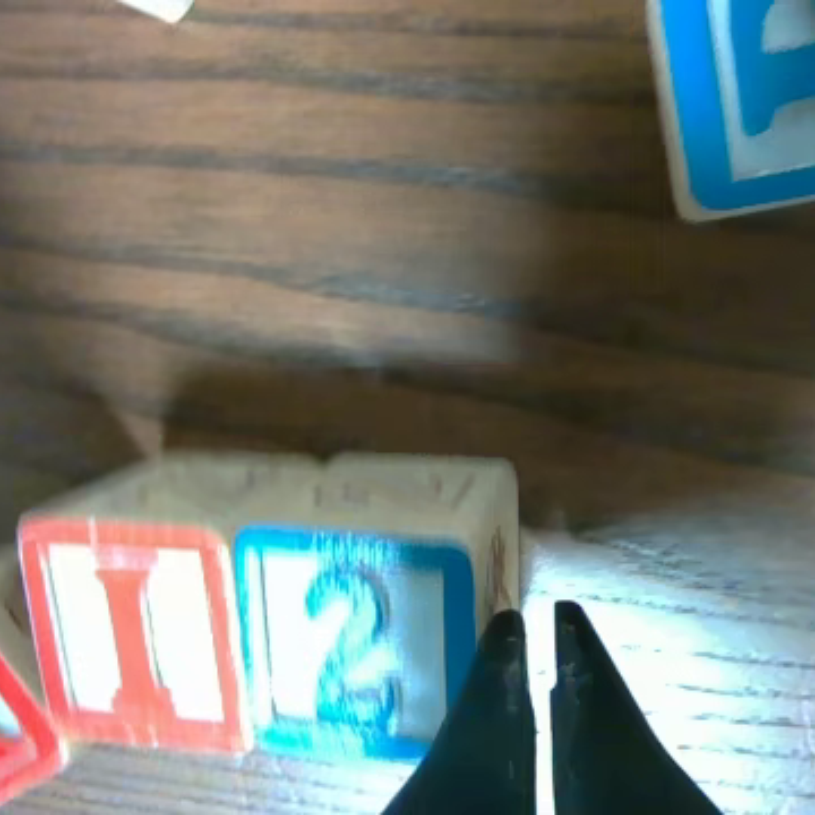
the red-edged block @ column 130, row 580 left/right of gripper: left
